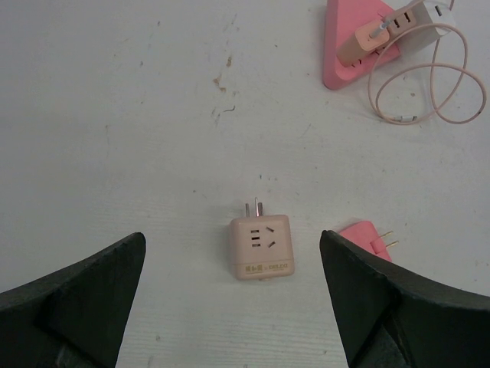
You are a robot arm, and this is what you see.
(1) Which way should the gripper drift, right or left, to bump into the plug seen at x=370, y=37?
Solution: Right.
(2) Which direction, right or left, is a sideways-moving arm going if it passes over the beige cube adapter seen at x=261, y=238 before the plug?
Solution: Right.
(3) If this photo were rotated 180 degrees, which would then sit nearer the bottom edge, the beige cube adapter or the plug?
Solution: The plug.
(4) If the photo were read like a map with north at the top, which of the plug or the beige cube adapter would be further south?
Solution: The beige cube adapter.
